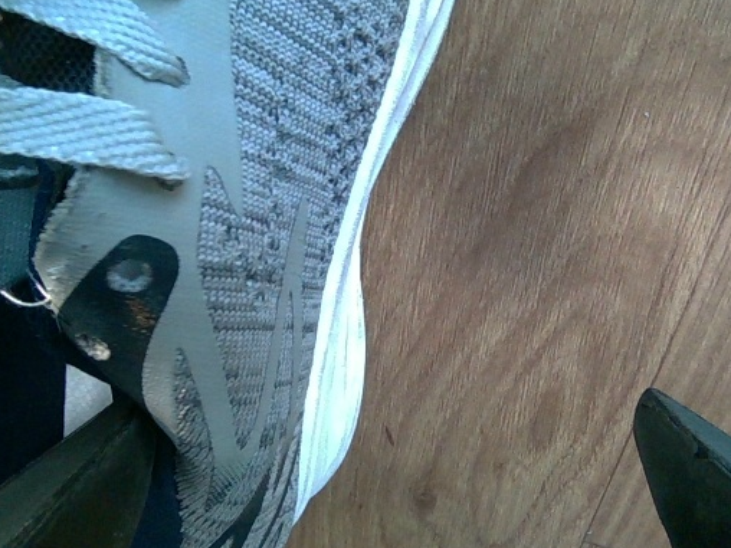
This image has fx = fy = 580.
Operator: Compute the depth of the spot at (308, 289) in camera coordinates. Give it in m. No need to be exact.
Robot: 0.10 m
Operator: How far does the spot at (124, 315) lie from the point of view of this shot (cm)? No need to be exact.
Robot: 7 cm
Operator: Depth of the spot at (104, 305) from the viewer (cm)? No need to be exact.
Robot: 7 cm
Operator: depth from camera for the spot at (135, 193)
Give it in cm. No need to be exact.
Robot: 7 cm
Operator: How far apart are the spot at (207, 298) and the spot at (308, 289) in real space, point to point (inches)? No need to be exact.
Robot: 1 in
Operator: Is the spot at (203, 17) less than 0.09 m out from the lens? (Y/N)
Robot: Y
